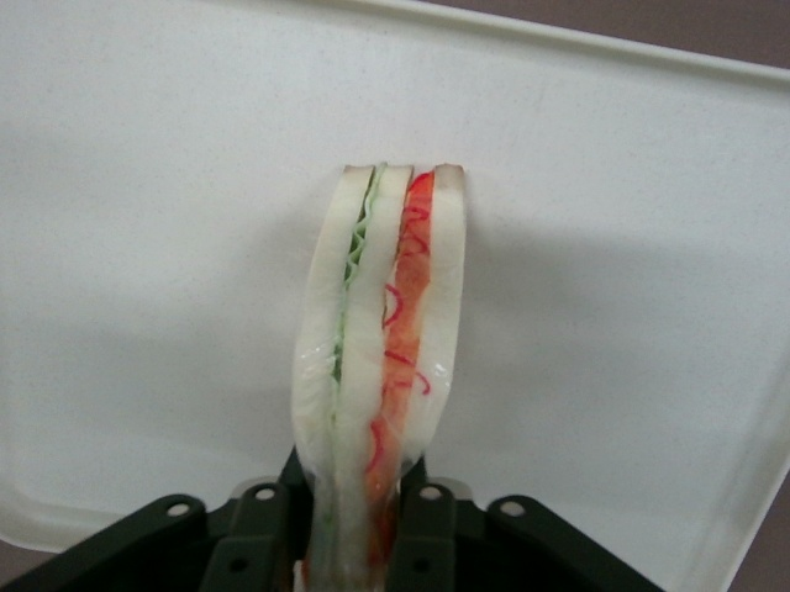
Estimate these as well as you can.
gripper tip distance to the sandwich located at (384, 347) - 52 mm.
